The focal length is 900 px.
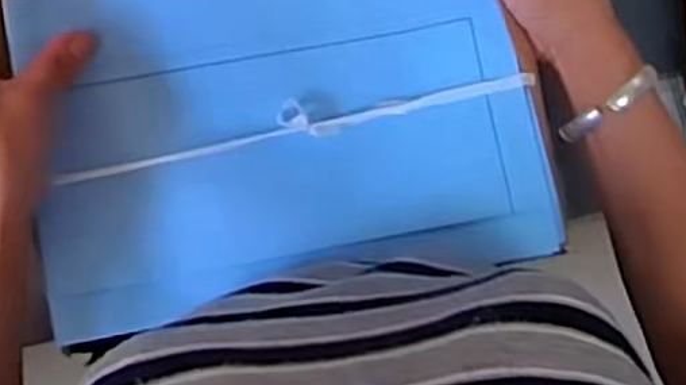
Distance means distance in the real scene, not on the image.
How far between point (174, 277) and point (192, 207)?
0.04m

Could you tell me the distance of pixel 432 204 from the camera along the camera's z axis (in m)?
0.55

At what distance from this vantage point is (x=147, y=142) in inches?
21.19

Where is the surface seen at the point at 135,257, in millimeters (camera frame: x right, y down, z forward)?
(-124, 39, 533)

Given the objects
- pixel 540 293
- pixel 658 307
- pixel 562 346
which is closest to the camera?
pixel 562 346

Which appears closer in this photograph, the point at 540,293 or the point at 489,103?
the point at 540,293

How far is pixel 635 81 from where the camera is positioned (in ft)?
1.74

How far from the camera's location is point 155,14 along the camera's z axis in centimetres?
55.3

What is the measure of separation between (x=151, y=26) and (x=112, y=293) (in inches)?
6.55

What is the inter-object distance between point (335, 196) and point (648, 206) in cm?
18.4

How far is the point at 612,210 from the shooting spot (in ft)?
1.75

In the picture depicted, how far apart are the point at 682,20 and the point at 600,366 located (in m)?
0.31

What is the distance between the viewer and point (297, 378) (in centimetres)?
36.1

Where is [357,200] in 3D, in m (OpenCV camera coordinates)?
(0.009, 0.005, 0.556)

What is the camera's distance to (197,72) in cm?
57.2

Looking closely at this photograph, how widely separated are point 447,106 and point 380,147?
0.05 m

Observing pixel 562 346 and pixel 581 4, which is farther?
pixel 581 4

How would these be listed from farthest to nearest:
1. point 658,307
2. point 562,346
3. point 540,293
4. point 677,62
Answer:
point 677,62
point 658,307
point 540,293
point 562,346

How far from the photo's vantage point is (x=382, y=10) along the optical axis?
0.56 m

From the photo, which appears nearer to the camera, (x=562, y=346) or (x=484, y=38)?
(x=562, y=346)

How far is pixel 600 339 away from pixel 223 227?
0.25m

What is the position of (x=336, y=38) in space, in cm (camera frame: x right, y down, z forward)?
(-0.4, -9.8, 56.7)

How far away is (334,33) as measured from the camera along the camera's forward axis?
0.57m
